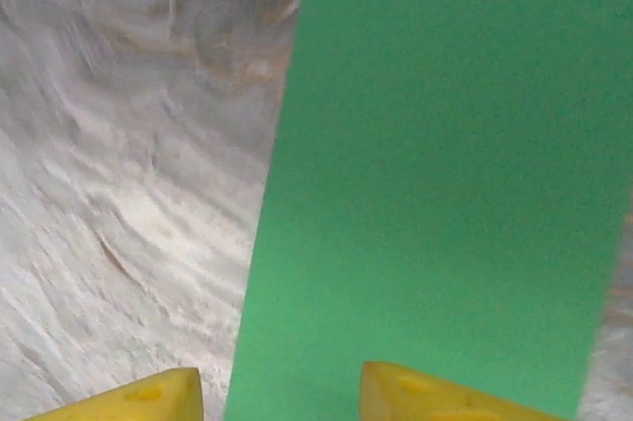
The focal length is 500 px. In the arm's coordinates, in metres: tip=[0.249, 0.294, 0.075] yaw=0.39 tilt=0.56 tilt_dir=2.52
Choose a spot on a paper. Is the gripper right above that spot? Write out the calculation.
Paper: at (474, 84)
Spot straight below the gripper: (346, 319)
Error right in the picture ≈ 0.039 m
Error up in the picture ≈ 0.067 m
Picture right, in the arm's axes = (cos(yaw), sin(yaw)) = (cos(0.39), sin(0.39)) = (0.925, 0.380)
Picture up, in the arm's axes = (-sin(yaw), cos(yaw)) = (-0.380, 0.925)
Move = error right · picture right + error up · picture up = 0.039 · (0.925, 0.380) + 0.067 · (-0.380, 0.925) = (0.011, 0.077) m
New position = tip + move = (0.249, 0.294) + (0.011, 0.077) = (0.260, 0.371) m
Distance to move = √(0.011² + 0.077²) = 0.078 m
Lined up (within 0.02 m)? 0.078 ≥ 0.02, so no
